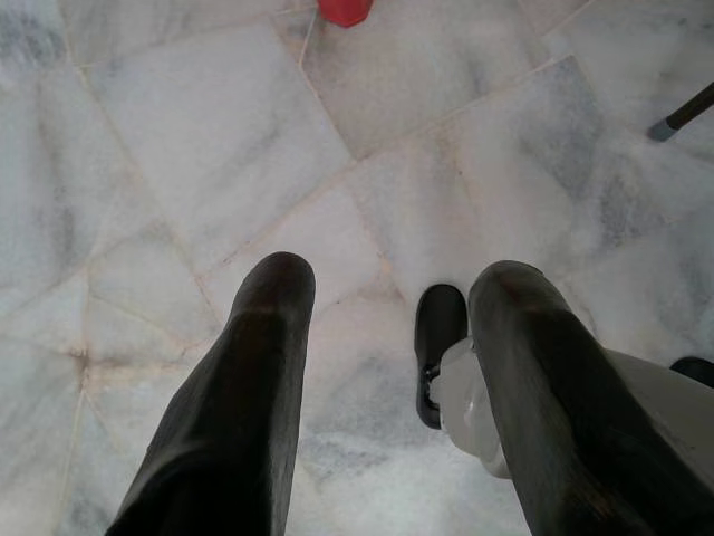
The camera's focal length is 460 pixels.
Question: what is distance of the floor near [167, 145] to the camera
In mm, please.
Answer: 684 mm

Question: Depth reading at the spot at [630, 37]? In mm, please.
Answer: 627 mm

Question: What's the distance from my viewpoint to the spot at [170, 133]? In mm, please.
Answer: 684 mm

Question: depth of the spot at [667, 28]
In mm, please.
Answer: 623 mm

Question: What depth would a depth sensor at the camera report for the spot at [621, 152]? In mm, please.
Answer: 625 mm

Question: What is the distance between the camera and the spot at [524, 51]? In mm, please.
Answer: 640 mm

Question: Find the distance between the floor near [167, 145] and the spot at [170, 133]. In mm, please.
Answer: 19 mm

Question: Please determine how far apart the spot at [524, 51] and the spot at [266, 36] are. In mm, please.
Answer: 380 mm

